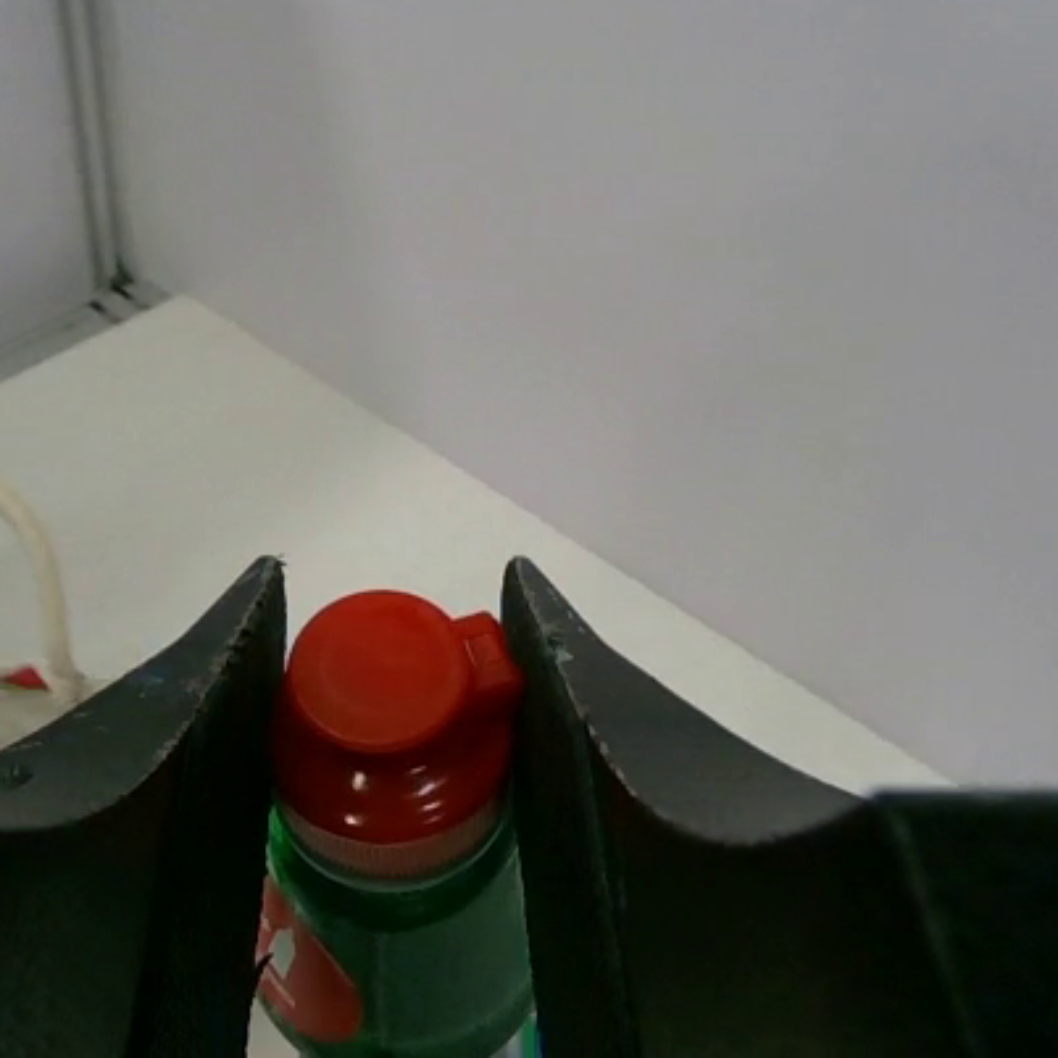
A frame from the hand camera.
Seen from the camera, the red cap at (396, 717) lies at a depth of 11 cm.
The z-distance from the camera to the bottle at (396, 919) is 12 cm.
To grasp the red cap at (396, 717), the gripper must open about 3 cm.
